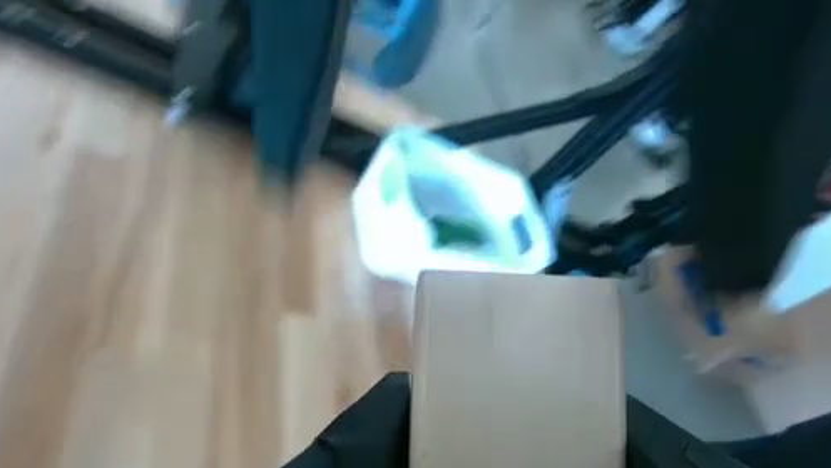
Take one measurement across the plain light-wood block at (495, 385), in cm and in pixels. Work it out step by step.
True size: about 3.3 cm
Endpoints: (413, 384), (622, 388)
Size in the image = sqrt((622 - 413)^2 + (388 - 384)^2) = 209 px
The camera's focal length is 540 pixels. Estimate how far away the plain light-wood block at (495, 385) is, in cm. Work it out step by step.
Distance from the camera = focal length * true size / size in the image = 540 * 3.3 / 209 = 8.5 cm
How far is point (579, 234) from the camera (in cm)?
85.1
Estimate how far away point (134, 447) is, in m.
0.33
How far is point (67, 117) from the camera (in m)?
0.42
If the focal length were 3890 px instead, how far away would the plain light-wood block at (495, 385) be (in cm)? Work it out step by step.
Distance from the camera = focal length * true size / size in the image = 3890 * 3.3 / 209 = 61.4 cm
